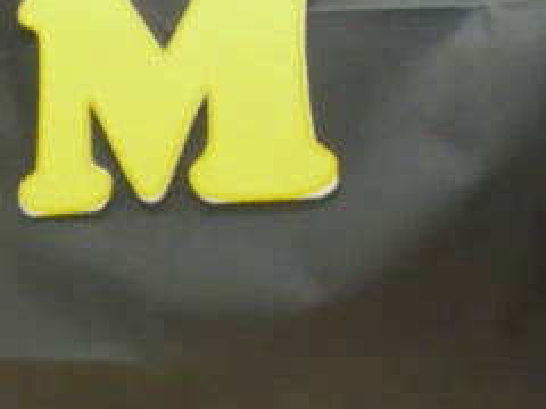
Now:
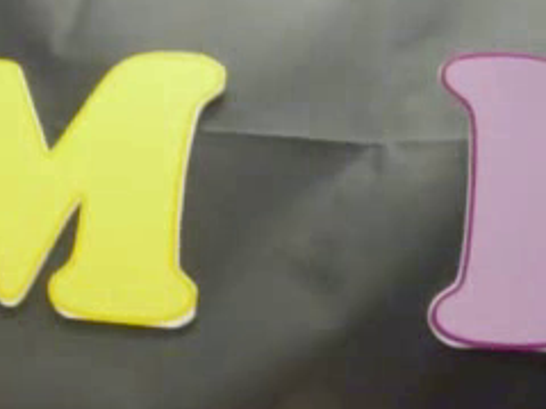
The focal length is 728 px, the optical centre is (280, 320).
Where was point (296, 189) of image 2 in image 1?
[412, 56]
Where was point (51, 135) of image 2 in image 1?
[161, 36]
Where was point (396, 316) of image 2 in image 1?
[530, 161]
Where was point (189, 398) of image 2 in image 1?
[346, 262]
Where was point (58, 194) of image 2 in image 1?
[181, 89]
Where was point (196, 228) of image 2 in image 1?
[324, 102]
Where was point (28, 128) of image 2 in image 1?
[136, 33]
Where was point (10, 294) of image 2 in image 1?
[151, 191]
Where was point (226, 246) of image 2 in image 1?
[354, 117]
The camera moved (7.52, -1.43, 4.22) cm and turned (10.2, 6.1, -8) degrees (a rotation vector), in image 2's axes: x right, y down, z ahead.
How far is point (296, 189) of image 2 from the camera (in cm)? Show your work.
Same point in image 1: (412, 56)
Lens distortion: too large to triangulate
Estimated depth: about 68.1 cm
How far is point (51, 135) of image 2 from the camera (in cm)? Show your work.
Same point in image 1: (161, 36)
Lens distortion: too large to triangulate
Estimated depth: about 73.7 cm
